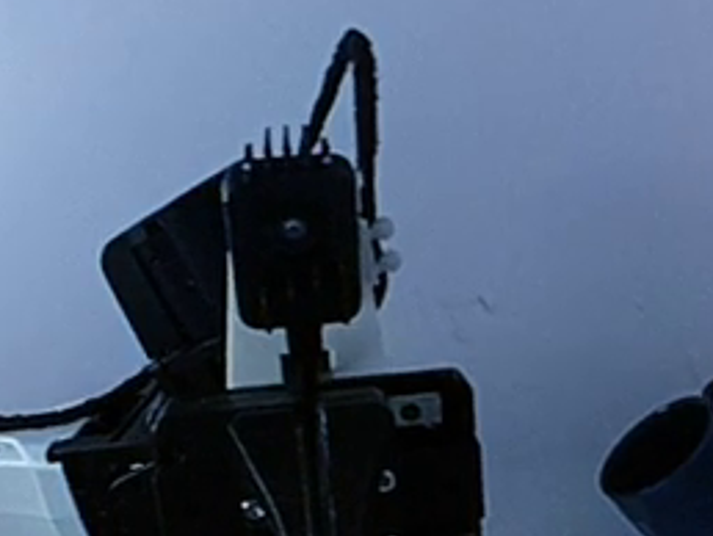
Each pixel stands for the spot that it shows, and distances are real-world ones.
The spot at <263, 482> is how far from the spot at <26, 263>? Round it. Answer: 0.48 m.
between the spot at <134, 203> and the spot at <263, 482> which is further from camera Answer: The spot at <134, 203>.
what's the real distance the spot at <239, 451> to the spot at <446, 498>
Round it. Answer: 0.07 m.
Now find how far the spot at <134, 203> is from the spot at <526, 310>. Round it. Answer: 0.29 m.
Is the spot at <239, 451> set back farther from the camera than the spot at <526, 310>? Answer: No.
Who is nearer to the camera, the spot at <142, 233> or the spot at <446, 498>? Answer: The spot at <446, 498>.
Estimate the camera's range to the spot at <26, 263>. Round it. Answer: 0.67 m.
